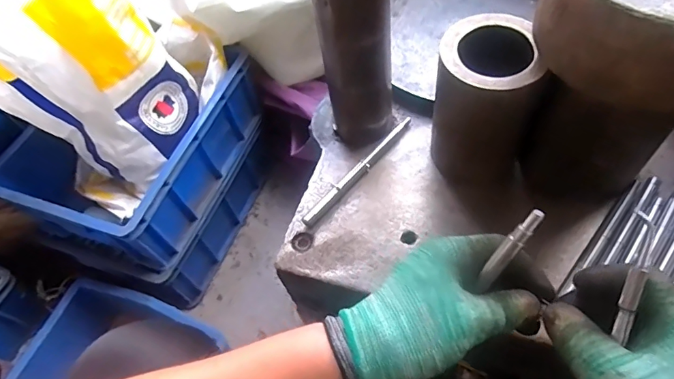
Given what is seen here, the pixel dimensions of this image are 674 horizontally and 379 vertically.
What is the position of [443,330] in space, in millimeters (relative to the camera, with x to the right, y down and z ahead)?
(65, 86, 271)

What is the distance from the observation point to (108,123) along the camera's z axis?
28.46 inches

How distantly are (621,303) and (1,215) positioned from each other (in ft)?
3.241

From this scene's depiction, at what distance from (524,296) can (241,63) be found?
0.656m

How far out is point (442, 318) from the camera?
27.2 centimetres

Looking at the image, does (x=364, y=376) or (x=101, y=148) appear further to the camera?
(x=101, y=148)

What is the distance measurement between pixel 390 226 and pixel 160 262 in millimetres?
479

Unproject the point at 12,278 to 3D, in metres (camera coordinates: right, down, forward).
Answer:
(-0.555, 0.154, 0.810)

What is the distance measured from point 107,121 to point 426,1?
1.654 feet

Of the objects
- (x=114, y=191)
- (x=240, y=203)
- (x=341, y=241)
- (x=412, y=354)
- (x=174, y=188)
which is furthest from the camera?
(x=240, y=203)

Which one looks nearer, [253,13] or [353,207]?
[353,207]

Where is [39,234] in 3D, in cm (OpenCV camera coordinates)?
(-52.7, 8.2, 83.9)

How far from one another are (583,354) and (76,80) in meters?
0.685

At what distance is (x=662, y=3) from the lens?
24.5 cm

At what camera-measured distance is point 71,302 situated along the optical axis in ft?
2.501

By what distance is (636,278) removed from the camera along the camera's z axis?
246 mm

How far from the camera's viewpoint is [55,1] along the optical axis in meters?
0.571

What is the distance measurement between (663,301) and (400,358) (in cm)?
15.3

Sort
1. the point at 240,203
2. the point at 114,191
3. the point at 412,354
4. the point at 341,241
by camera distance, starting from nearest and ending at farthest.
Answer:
the point at 412,354 → the point at 341,241 → the point at 114,191 → the point at 240,203

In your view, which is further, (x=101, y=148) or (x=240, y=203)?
(x=240, y=203)

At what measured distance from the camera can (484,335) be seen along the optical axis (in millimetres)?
277

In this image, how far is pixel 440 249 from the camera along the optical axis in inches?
11.75

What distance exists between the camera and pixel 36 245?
2.786ft
